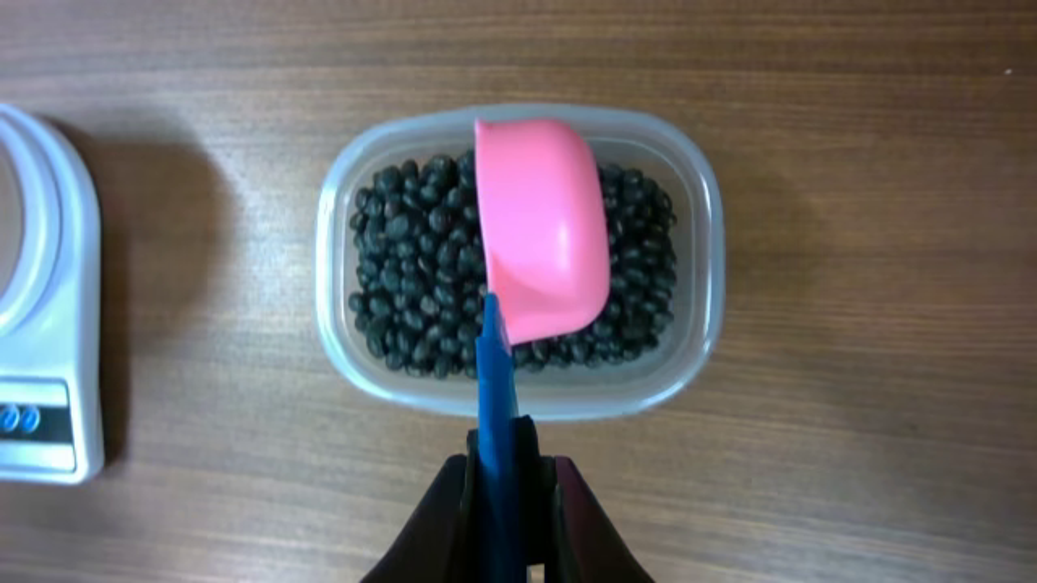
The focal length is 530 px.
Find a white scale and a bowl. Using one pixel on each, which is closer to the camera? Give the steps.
White scale: pixel (52, 447), depth: about 29.7 cm
Bowl: pixel (571, 394), depth: about 20.5 cm
Comparison: 20.5 < 29.7
Closer: bowl
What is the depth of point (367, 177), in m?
0.218
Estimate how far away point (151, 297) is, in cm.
31.0
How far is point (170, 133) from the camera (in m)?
0.308
